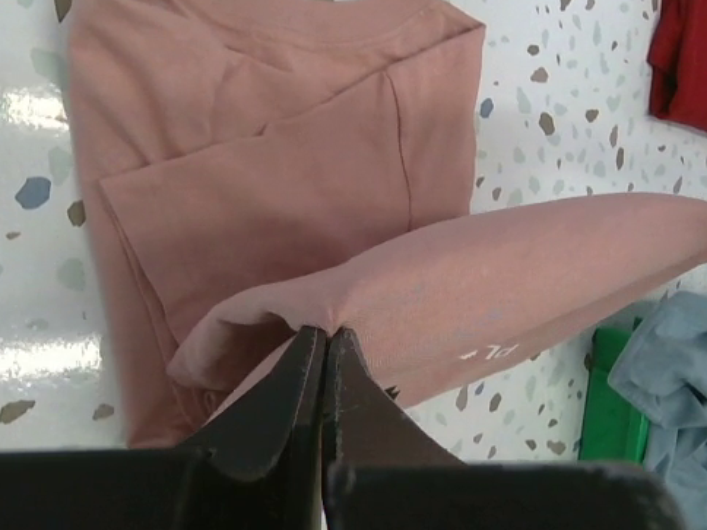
The spot at pixel <101, 276> or the spot at pixel <381, 289>, farther from camera?

The spot at pixel <101, 276>.

Depth estimate for the spot at pixel <83, 151>, please. (in mm)

Looks like 259 millimetres.

What's the straight distance from the spot at pixel <19, 321> over to the spot at pixel <83, 151>? (in mm)

About 82 millimetres apart.

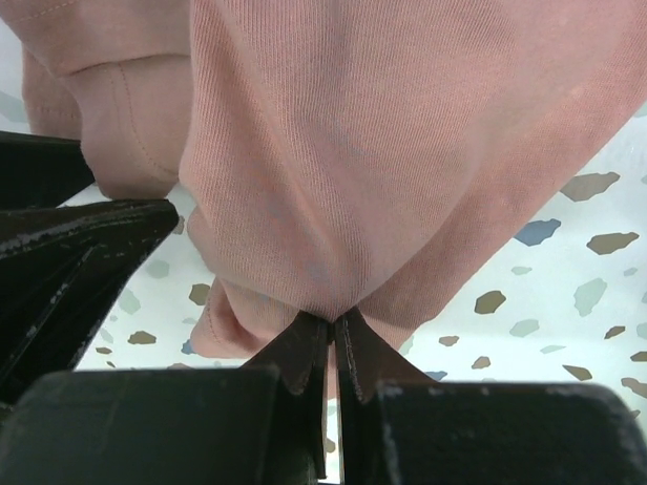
The spot at pixel <402, 159> or the spot at pixel <544, 232>, farther from camera?

The spot at pixel <544, 232>.

Depth estimate for the spot at pixel <226, 84>, please. (in mm)

Looks like 104 millimetres.

What's the straight distance from the spot at pixel <226, 84> over to the spot at pixel <377, 244>? (in mm)

About 57 millimetres apart.

